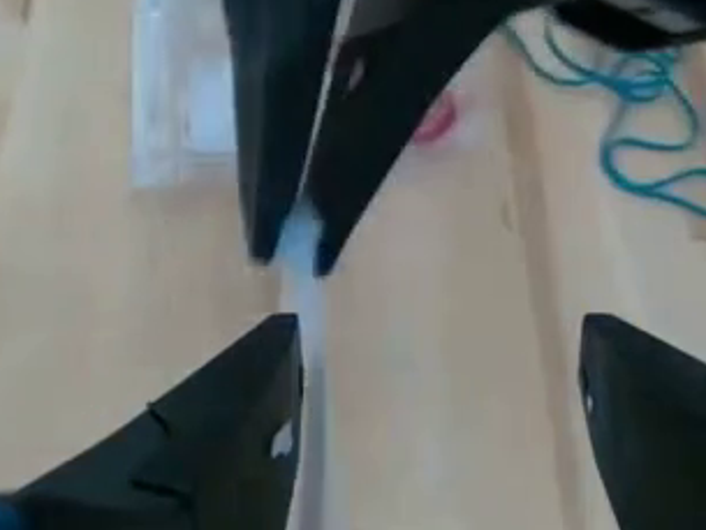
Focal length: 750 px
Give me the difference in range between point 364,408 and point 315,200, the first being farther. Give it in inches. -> 5 in
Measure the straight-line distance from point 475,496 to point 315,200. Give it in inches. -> 7 in
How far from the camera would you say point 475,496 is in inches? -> 11 in
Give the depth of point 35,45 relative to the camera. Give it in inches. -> 13 in
